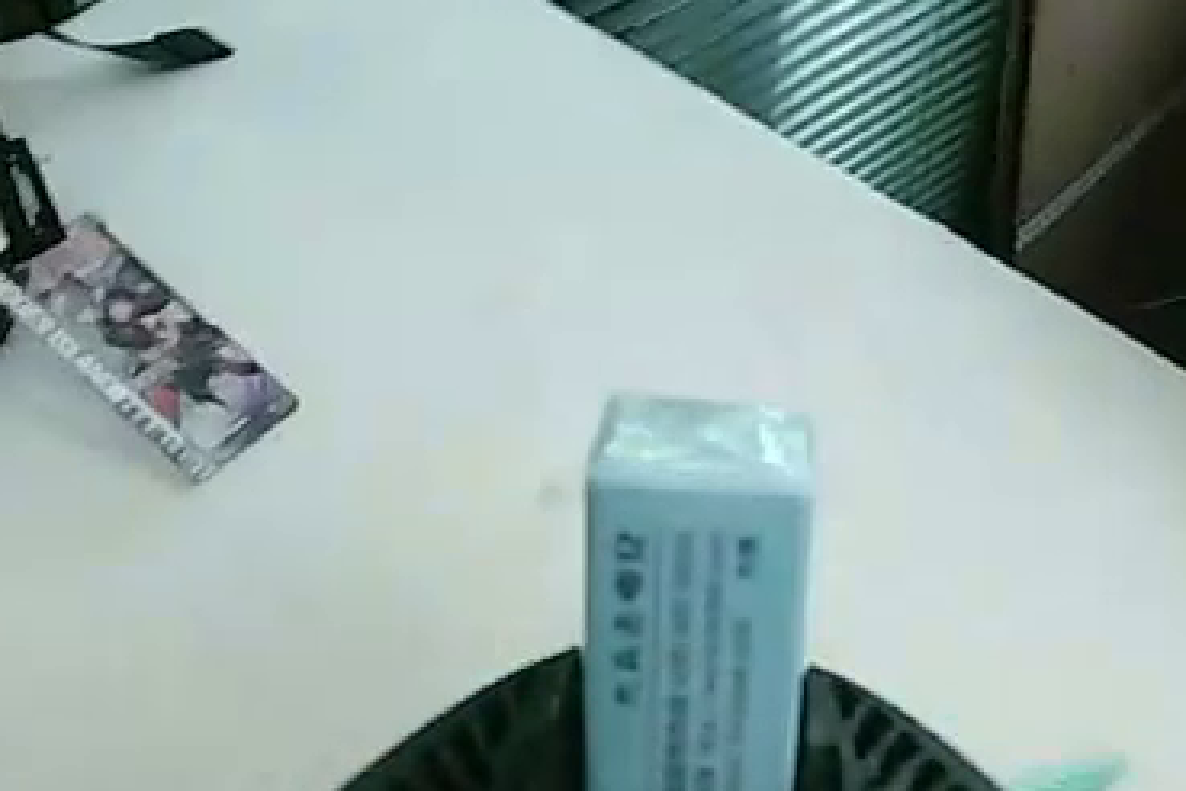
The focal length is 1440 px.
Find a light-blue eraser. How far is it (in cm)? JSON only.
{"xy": [695, 789], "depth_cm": 12.8}
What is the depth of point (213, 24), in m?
0.664
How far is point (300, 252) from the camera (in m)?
0.566
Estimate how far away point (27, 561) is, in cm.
46.1
